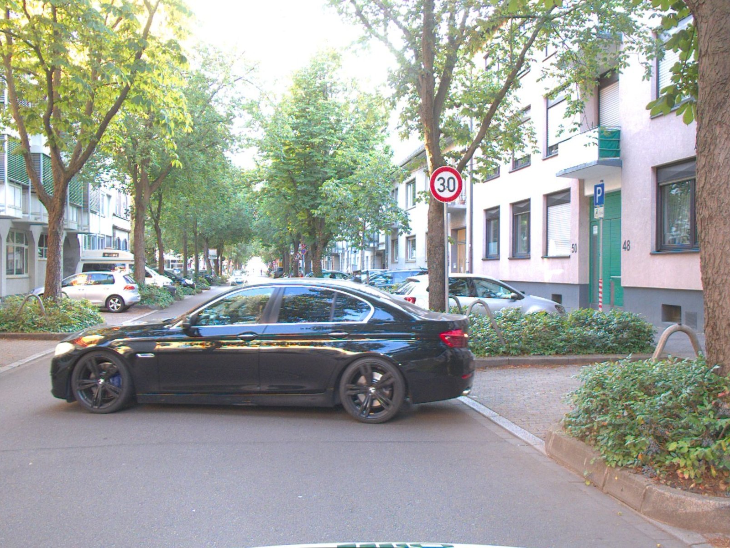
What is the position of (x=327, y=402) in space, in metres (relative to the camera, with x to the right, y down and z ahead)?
(-0.38, 1.27, 7.66)

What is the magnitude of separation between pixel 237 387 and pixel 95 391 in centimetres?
162

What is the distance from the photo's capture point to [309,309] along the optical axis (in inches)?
348

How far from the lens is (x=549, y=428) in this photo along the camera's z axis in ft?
24.1

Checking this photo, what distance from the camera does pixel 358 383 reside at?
25.4 ft

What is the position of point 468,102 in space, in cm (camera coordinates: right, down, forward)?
(209, -332, 1493)

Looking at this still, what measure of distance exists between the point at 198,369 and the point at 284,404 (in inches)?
38.7

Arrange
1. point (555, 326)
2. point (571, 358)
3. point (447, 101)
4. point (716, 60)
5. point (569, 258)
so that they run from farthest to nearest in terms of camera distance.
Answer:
point (569, 258) → point (447, 101) → point (555, 326) → point (571, 358) → point (716, 60)

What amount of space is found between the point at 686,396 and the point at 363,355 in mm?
3275

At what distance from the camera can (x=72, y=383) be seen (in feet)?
26.1

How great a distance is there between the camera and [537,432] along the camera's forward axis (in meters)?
7.17

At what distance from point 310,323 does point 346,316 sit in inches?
62.9

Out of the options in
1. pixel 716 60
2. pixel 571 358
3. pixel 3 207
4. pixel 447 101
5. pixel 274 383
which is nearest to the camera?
pixel 716 60

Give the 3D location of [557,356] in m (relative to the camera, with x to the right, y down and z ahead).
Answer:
(3.14, 1.28, 12.04)

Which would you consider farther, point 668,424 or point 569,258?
point 569,258

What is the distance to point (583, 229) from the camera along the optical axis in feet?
69.5

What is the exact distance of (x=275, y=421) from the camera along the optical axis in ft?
24.7

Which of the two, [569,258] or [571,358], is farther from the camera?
[569,258]

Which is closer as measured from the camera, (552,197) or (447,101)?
(447,101)

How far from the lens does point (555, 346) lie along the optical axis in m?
12.6

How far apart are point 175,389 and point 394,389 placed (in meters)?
2.34

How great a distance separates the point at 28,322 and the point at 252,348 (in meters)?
11.2

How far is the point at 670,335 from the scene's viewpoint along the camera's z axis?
6.40 metres
